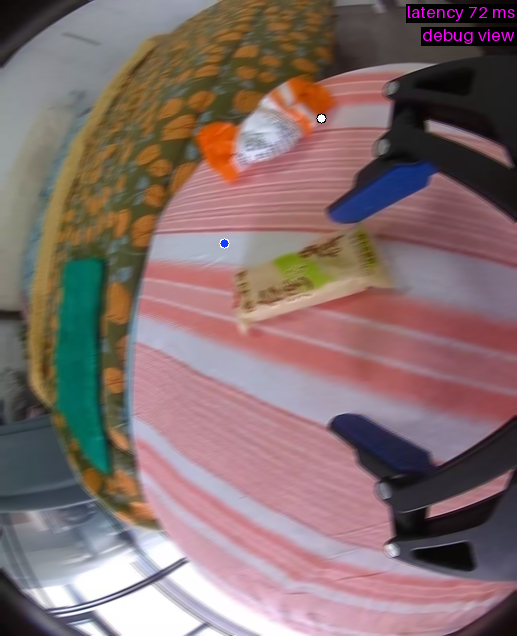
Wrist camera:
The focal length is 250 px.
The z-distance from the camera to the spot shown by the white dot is 128 millimetres.
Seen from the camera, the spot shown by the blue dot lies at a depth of 171 millimetres.
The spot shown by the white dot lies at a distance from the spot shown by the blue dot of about 121 millimetres.
